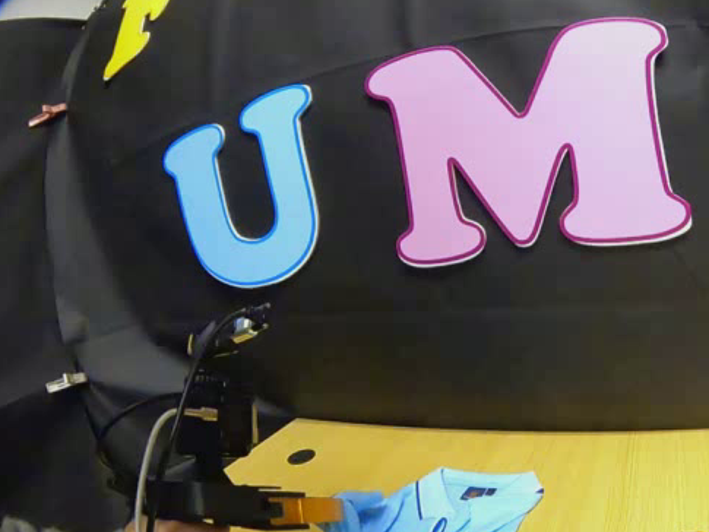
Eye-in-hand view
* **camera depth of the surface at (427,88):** 53.9 cm
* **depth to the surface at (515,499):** 48.0 cm
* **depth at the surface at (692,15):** 35.8 cm
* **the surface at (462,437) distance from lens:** 69.0 cm
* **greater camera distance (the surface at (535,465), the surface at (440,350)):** the surface at (440,350)
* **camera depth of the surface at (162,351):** 96.4 cm
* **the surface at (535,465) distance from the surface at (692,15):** 68.6 cm
